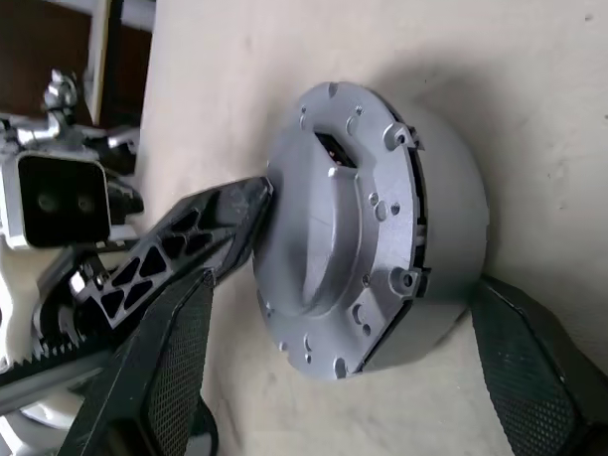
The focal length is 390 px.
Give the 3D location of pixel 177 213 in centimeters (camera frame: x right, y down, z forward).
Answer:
(-4.5, -0.5, 13.7)

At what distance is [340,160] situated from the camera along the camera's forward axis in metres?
0.102

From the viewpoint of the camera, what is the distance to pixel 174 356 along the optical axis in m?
0.071

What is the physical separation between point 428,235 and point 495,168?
1.40 inches

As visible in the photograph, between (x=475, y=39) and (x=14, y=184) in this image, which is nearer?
(x=475, y=39)

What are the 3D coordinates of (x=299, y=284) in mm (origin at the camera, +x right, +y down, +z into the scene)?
(-1, 16, 113)

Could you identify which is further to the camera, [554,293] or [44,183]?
[44,183]

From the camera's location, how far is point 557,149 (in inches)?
3.49

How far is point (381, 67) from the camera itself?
140 millimetres

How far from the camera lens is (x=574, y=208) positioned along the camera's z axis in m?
0.086

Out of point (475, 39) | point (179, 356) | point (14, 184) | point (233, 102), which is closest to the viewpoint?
point (179, 356)

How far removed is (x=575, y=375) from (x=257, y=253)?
0.323 ft

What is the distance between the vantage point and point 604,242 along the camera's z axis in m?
0.082

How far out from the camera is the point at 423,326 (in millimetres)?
91

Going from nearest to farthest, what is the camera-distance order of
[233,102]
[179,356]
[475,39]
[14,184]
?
[179,356] < [475,39] < [14,184] < [233,102]

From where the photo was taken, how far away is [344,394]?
0.141 meters

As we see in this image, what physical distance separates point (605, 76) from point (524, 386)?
66 mm

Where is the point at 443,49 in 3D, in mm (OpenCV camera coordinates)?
(42, -54, 117)

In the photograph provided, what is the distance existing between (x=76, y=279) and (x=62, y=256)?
1.4cm

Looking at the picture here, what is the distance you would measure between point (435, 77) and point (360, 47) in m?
0.045

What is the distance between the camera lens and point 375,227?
0.095 metres

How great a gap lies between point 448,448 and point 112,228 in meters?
0.159

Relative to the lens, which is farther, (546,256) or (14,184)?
(14,184)
